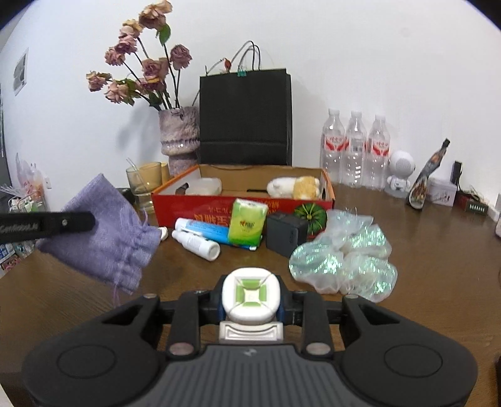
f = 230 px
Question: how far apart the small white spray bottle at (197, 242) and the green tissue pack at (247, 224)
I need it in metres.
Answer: ~0.080 m

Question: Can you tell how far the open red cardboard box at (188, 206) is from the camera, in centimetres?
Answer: ~40.6 cm

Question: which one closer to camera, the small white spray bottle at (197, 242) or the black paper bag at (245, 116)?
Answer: the small white spray bottle

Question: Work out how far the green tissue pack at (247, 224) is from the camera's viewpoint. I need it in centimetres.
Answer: ~34.7 cm

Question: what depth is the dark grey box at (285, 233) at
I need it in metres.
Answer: ~0.334 m

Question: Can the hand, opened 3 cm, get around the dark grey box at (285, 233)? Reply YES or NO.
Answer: NO

